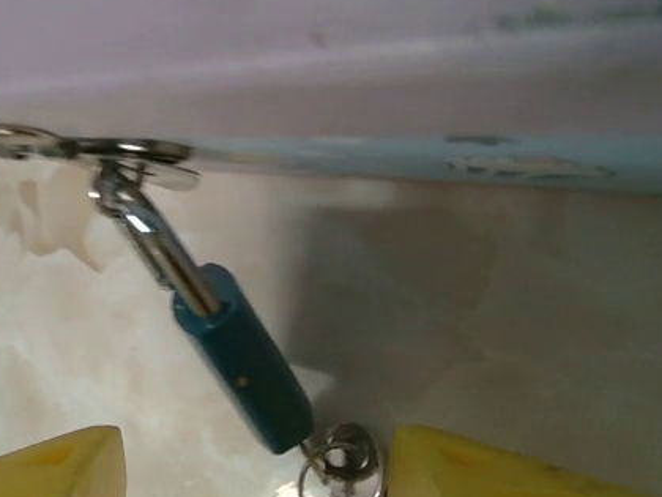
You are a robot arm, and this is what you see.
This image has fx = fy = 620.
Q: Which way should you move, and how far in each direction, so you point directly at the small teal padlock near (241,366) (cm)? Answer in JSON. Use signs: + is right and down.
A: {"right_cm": -0.2, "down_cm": -1.4}
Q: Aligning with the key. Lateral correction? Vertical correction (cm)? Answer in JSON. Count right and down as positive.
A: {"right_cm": 1.5, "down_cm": 1.3}
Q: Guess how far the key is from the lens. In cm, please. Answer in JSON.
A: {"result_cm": 10.8}
